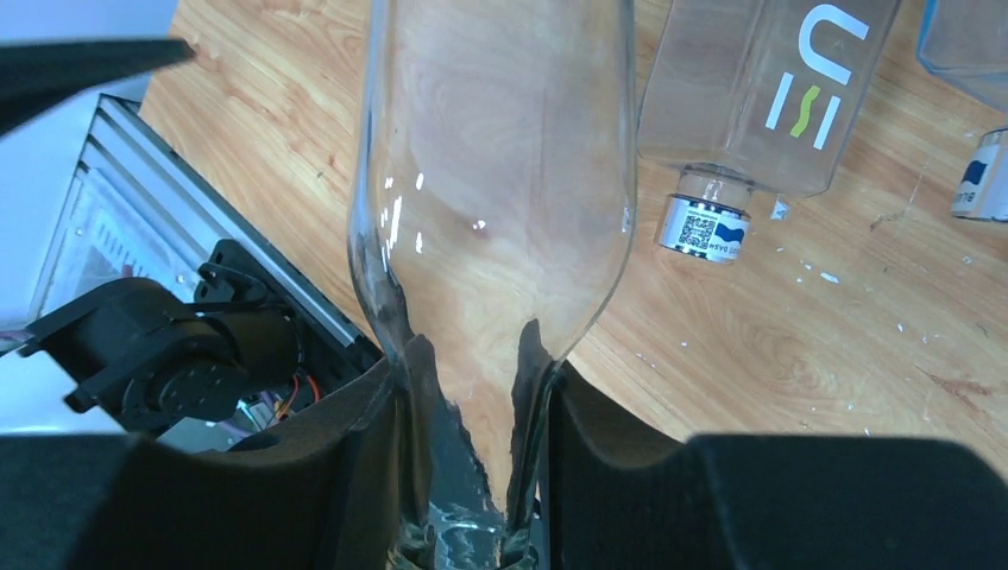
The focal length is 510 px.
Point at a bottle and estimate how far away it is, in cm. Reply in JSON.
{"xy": [764, 62], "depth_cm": 17.0}
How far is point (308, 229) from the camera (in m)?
0.392
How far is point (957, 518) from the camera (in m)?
0.031
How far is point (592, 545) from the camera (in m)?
0.063
